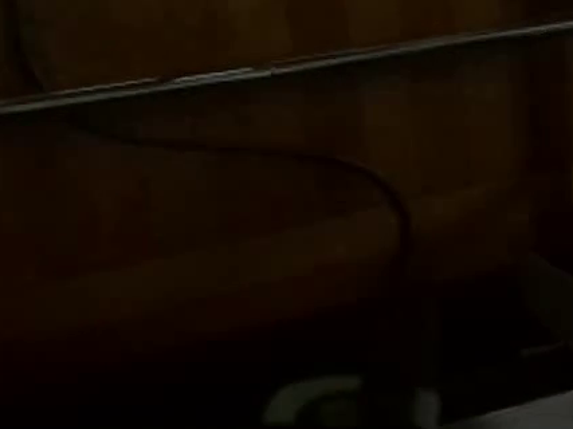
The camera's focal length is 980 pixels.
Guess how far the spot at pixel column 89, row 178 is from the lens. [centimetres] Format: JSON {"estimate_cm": 91.1}
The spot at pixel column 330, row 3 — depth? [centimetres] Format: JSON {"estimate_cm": 89.2}
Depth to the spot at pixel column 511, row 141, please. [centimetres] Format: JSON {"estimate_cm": 96.7}
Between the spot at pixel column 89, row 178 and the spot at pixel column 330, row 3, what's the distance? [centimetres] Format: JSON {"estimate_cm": 25.9}
